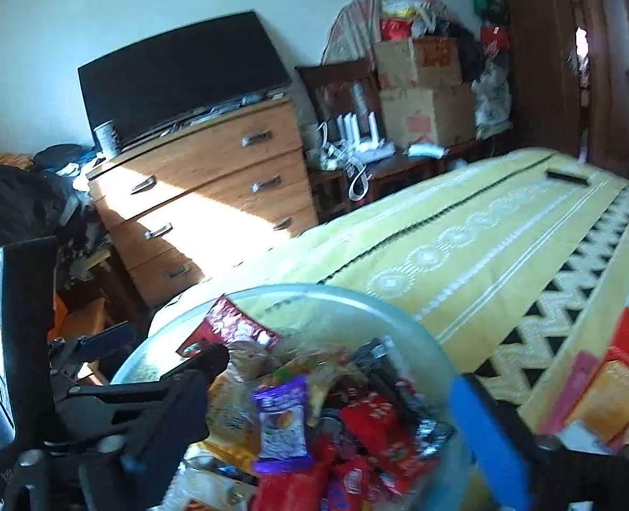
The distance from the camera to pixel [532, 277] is 47.2 cm.
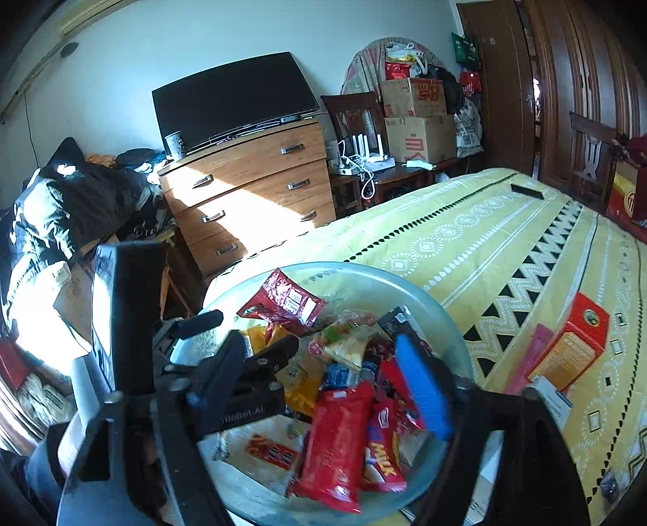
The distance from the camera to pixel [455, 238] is 56.0 cm.
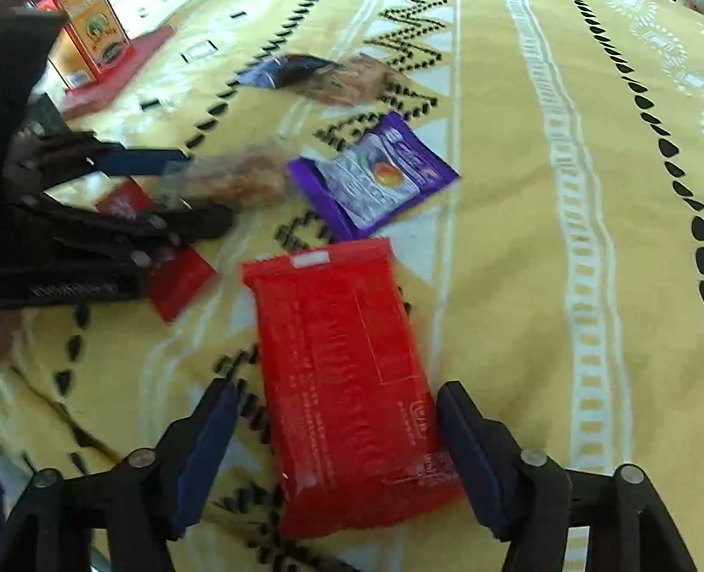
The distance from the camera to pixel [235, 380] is 13.1 cm.
